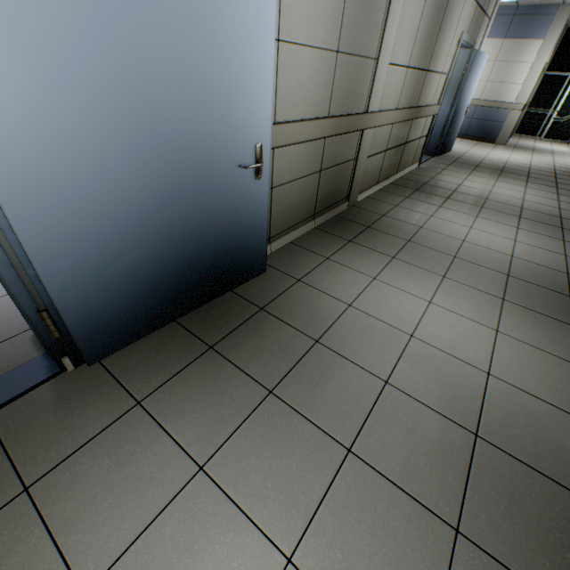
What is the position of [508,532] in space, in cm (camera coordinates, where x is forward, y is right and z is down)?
(119, 94, 104)

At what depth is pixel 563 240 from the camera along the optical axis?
362 cm

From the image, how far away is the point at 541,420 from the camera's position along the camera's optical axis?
1.61 m

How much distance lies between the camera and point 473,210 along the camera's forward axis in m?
4.24

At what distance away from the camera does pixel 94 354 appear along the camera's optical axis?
5.35 ft

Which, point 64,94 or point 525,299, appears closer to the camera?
point 64,94

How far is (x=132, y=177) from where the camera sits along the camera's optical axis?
53.4 inches

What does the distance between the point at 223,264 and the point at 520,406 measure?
6.78 ft

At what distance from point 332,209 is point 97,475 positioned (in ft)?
10.8

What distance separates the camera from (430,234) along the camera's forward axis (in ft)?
11.4

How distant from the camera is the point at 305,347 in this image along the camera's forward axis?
1909 millimetres

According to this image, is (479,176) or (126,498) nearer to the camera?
(126,498)

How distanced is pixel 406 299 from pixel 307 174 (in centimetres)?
152

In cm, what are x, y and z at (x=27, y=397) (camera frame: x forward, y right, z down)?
(150, -136, 59)

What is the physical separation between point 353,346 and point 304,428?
0.68 m

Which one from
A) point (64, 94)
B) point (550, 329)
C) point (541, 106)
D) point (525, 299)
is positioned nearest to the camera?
point (64, 94)

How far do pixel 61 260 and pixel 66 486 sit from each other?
0.97 meters

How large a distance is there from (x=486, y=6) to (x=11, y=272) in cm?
839

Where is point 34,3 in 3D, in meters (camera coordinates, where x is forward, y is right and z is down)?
(0.91, -0.80, -0.90)

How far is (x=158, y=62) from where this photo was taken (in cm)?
123

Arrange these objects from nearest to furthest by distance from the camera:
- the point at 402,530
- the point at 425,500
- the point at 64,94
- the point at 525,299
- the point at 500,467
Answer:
the point at 64,94 < the point at 402,530 < the point at 425,500 < the point at 500,467 < the point at 525,299

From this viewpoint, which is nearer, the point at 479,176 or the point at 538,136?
the point at 479,176

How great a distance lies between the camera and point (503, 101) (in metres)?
8.73
